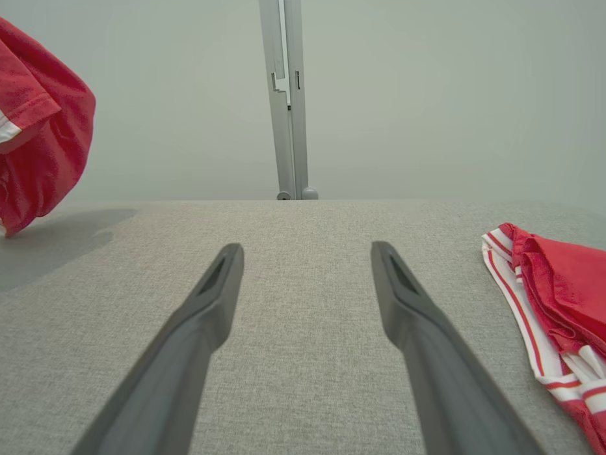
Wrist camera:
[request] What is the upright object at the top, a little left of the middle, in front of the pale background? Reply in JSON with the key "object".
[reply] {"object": "grey metal post or frame"}
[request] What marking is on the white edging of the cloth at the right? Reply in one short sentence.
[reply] The white edging has red stripes on it.
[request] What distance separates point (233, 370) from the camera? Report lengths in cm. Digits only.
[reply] 22.0
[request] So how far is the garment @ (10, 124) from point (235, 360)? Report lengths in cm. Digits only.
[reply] 28.9
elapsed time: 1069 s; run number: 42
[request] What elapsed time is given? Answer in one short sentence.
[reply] The elapsed time is 1069 s.
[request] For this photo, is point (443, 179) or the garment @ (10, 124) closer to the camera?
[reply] garment @ (10, 124)
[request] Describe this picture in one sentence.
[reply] Two grey gripper fingers reach over a grey fabric-like surface, with red and white cloth at the left and right edges and a pale wall with a metal post behind.
